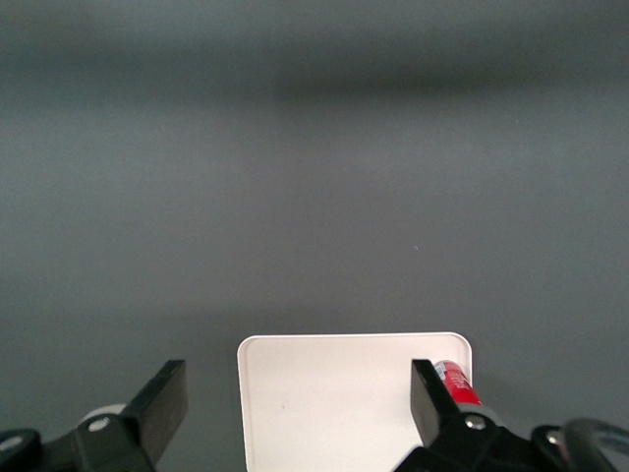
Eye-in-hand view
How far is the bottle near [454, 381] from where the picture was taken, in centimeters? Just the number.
52.9

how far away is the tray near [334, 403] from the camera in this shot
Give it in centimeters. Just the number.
62.1

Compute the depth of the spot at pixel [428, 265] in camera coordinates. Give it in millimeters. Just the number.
589

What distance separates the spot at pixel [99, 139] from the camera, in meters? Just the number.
0.612

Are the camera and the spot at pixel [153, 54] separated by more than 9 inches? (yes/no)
Yes.

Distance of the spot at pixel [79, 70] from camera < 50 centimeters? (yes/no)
No.

